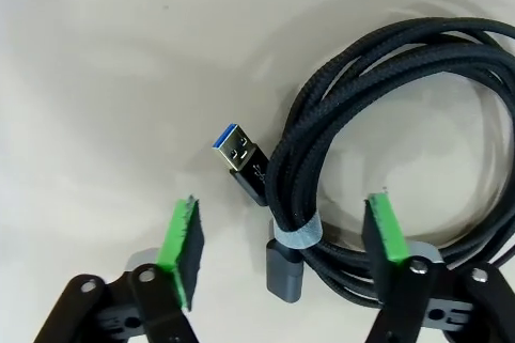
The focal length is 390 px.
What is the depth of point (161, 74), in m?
0.138
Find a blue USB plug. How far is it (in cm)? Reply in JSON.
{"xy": [237, 155], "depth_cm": 14.0}
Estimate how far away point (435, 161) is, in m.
0.160
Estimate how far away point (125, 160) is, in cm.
15.1
